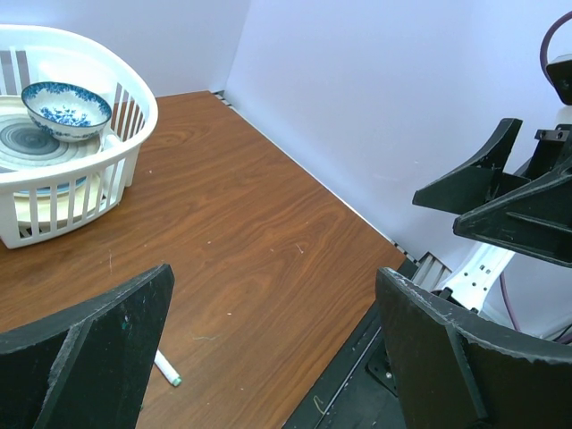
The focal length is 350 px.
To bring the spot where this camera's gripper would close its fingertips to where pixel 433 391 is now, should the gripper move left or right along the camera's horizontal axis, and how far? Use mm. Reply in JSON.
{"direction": "right", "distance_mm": 43}

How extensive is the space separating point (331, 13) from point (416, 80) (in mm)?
249

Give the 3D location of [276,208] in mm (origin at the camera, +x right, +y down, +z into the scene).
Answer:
(-33, -19, 751)

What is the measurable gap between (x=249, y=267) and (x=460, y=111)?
514 millimetres

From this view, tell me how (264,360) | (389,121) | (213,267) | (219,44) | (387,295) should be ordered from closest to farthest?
1. (387,295)
2. (264,360)
3. (213,267)
4. (389,121)
5. (219,44)

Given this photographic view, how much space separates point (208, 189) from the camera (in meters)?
0.707

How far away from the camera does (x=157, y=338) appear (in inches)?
5.15

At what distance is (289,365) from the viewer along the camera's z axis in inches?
20.36

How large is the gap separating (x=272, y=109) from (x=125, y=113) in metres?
0.426

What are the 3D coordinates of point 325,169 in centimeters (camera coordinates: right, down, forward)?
(9.1, -12.8, 93.4)

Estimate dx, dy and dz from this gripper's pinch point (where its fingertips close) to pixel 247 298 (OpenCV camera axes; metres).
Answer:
(-0.064, 0.108, 0.419)

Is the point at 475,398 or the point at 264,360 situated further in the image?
the point at 264,360

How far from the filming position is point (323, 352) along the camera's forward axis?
556 millimetres

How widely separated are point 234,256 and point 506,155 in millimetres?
438

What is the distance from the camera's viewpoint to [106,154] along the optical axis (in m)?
0.446

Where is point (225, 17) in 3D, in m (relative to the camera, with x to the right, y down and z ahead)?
(-0.164, -0.496, 0.857)

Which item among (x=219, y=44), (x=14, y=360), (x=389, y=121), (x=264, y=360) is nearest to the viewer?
(x=14, y=360)

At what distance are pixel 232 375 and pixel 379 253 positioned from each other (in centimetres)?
44.1

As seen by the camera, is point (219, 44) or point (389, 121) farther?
point (219, 44)

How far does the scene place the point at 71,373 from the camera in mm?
78

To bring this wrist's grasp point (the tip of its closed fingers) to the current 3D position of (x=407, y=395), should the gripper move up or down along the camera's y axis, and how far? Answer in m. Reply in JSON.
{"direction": "down", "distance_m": 0.029}

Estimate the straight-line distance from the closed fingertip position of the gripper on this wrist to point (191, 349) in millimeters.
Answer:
386

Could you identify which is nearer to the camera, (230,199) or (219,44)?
(230,199)

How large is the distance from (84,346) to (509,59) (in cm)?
75.4

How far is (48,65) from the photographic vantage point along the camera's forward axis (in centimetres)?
60.3

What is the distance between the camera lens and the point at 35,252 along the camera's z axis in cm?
48.0

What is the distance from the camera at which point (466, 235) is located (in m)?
0.251
